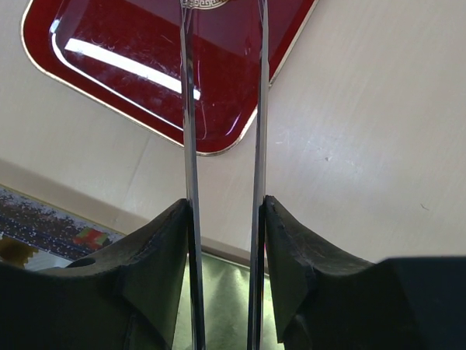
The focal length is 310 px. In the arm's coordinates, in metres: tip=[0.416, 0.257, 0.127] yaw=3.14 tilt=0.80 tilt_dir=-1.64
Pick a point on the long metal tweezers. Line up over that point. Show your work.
Long metal tweezers: pixel (190, 159)
Where the gripper would land: (223, 180)
Gap right in the picture ≈ -0.025 m
Gap up in the picture ≈ 0.018 m
Picture right, in the arm's axes = (cos(yaw), sin(yaw)) = (cos(3.14), sin(3.14)) = (-1.000, 0.002)
Picture up, in the arm's axes = (-sin(yaw), cos(yaw)) = (-0.002, -1.000)
Move = gap right × picture right + gap up × picture up = -0.025 × (-1.000, 0.002) + 0.018 × (-0.002, -1.000) = (0.025, -0.018) m
Goal = tip + move = (0.416, 0.257) + (0.025, -0.018) = (0.441, 0.239) m
Distance to move = √(0.025² + (-0.018)²) = 0.031 m
Lined up before the move (within 0.02 m)? 0.031 ≥ 0.02, so no
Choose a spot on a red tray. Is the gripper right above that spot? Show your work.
Red tray: pixel (102, 34)
Where the gripper would land: (223, 180)
Gap right in the picture ≈ -0.087 m
Gap up in the picture ≈ 0.110 m
Picture right, in the arm's axes = (cos(yaw), sin(yaw)) = (cos(3.14), sin(3.14)) = (-1.000, 0.002)
Picture up, in the arm's axes = (-sin(yaw), cos(yaw)) = (-0.002, -1.000)
Move = gap right × picture right + gap up × picture up = -0.087 × (-1.000, 0.002) + 0.110 × (-0.002, -1.000) = (0.087, -0.110) m
Goal = tip + move = (0.416, 0.257) + (0.087, -0.110) = (0.503, 0.147) m
Distance to move = √(0.087² + (-0.110)²) = 0.140 m
Lined up (within 0.02 m)? 0.140 ≥ 0.02, so no
